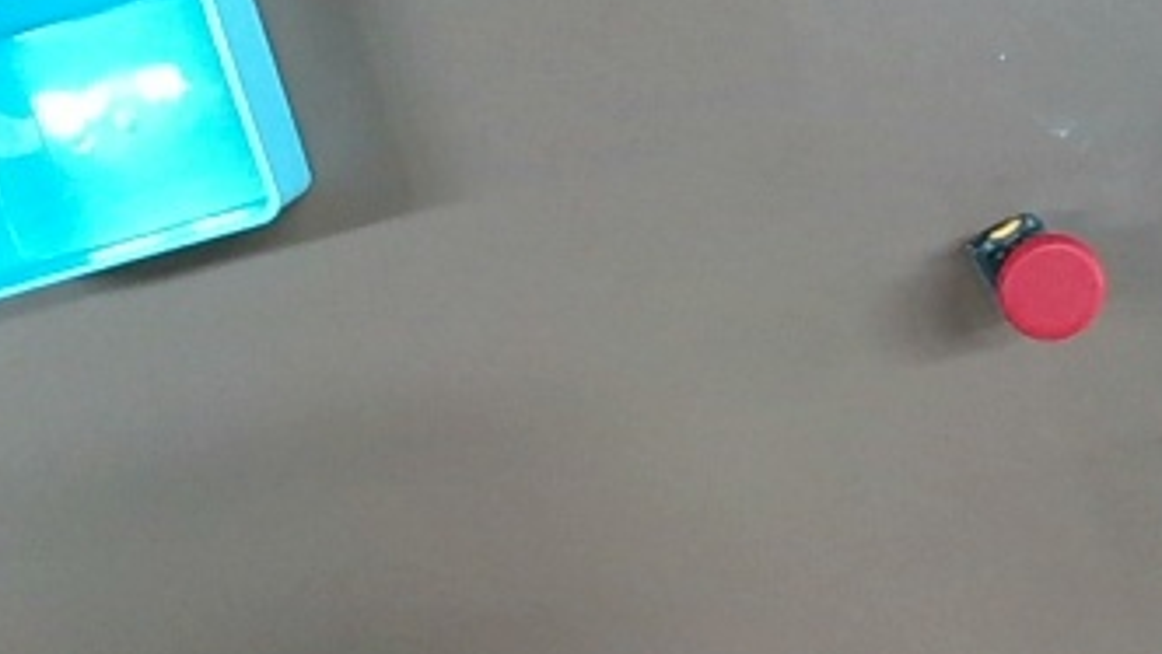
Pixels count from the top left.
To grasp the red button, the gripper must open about 0.04 m.
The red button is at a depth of 0.49 m.
